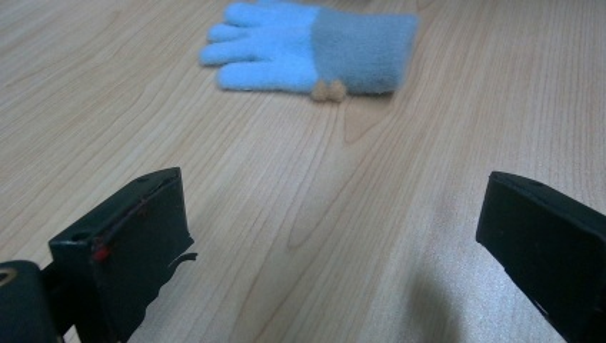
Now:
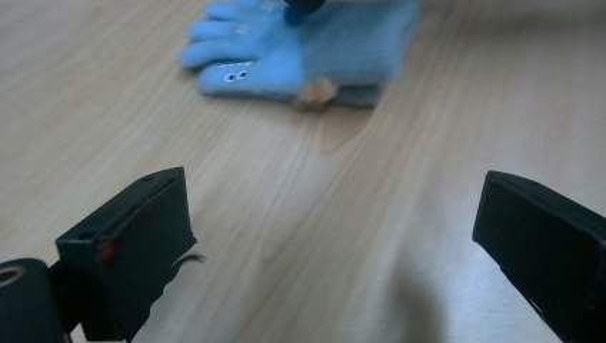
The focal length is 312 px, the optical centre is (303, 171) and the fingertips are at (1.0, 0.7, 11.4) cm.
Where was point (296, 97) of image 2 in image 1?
[312, 93]
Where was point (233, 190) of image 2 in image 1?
[258, 179]
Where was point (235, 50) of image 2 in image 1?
[252, 48]
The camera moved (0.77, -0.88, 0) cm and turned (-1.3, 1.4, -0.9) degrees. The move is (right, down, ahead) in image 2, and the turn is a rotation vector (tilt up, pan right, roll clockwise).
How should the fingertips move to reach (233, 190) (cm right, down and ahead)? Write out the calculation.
In image 1: (258, 179)
Lens distortion: small
Without the rotation = (258, 179) rotated by (1.3, -1.4, 0.9) degrees = (250, 171)
Disparity in y = 171 - 190 = -19 px
Pixels from centre = 171 - 171 = 0 px
Depth = (focal length * move down - pixels from centre * move ahead) / disparity = (312 * (-0.88) - 0 * 0) / (-19) = (-274.56 - 0) / (-19) = -274.56 / (-19) = 14.5 cm
Right of the camera = (x - centre x) * depth / focal length = (233 - 303) * 14.5 / 312 = -3.3 cm
Down from the camera = (y - centre y) * depth / focal length = (190 - 171) * 14.5 / 312 = 0.9 cm
From the fingertips = (right, down, depth) - fingertips = (-3.3, 0.9, 14.5) - (1.0, 0.7, 11.4) = (-4.3, 0.2, 3.1) cm
Between the fingers? no
